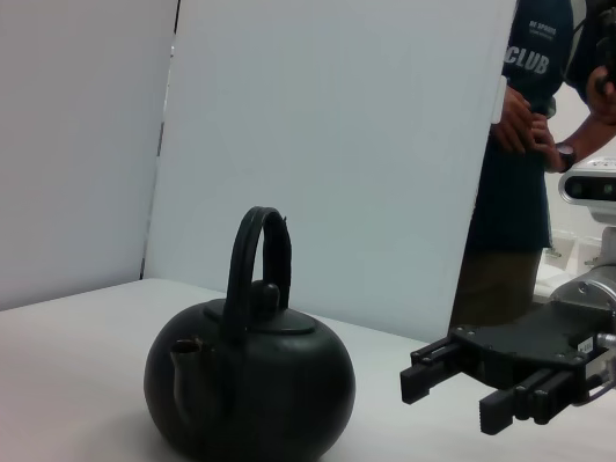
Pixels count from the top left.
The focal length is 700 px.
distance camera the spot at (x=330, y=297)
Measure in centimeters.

About 86.4 cm.

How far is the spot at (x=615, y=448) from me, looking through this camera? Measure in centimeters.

About 57.4 cm.

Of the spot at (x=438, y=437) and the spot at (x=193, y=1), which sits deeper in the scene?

The spot at (x=193, y=1).

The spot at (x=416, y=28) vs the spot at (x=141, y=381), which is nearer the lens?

The spot at (x=141, y=381).

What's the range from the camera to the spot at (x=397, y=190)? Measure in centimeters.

About 83.4 cm.

